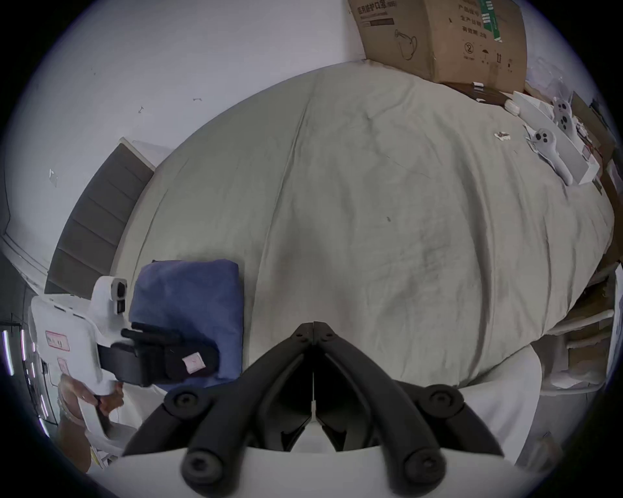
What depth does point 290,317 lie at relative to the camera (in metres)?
0.17

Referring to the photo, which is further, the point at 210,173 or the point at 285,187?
the point at 210,173

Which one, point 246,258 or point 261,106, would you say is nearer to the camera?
point 246,258

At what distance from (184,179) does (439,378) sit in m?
0.68

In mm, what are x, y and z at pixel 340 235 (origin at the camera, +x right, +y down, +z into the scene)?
(30, -14, 189)

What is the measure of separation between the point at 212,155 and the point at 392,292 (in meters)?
0.55

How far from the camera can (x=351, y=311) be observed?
15.3 cm

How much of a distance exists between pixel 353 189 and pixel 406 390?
0.20m

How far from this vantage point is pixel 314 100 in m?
0.39

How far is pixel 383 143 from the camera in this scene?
0.755 ft

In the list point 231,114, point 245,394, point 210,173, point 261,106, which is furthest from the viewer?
point 231,114

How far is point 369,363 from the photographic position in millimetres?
64

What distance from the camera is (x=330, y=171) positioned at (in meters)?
0.24

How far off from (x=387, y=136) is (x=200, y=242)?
13.58 inches

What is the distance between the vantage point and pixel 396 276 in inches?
6.02

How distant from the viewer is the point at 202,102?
0.69 m

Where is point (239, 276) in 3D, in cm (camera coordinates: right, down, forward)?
(-8.7, 3.3, 21.2)

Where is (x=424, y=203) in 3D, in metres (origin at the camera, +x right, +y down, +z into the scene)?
(0.122, -0.049, 0.171)

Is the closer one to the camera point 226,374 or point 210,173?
point 226,374

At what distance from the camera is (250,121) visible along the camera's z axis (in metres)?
0.46

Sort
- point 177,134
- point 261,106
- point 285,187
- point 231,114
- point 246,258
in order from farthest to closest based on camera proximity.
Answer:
point 177,134 > point 231,114 > point 261,106 > point 285,187 > point 246,258

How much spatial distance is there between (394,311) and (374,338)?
1.11 inches

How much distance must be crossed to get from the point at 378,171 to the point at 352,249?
0.11 meters
